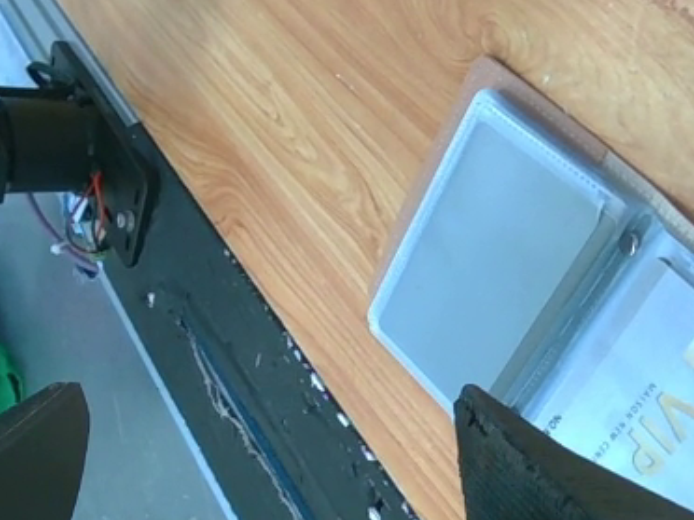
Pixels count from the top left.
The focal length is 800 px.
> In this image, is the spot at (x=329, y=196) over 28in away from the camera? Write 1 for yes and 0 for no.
0
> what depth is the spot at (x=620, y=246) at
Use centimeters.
22.4
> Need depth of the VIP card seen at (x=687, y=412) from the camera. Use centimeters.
20.6
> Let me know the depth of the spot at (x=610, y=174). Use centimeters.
23.0
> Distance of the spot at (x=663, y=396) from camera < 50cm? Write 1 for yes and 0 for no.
1
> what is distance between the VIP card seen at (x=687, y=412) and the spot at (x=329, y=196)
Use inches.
7.1
